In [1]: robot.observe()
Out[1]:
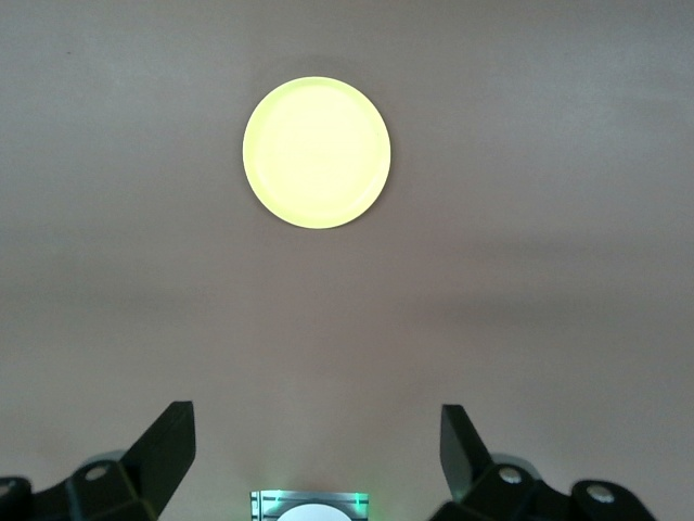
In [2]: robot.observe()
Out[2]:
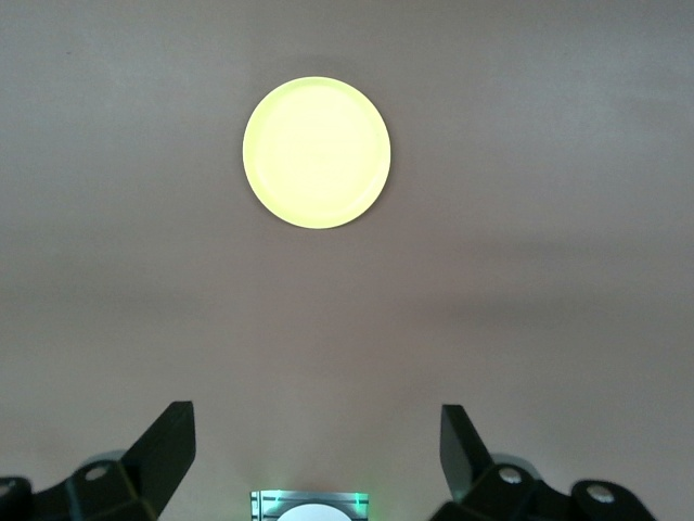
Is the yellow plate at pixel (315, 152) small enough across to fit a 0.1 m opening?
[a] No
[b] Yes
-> a
